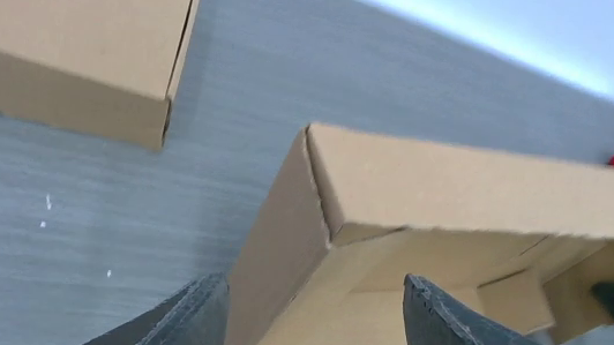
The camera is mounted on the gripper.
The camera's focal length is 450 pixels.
The box near <72, 40> is located 27 centimetres from the end effector's fingertips.
